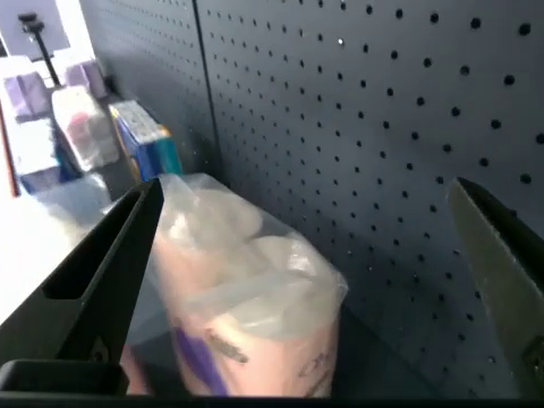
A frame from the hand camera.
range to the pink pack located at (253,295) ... 8in.
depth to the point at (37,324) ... 3in.
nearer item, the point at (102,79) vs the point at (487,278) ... The point at (487,278).
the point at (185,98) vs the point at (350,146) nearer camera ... The point at (350,146).
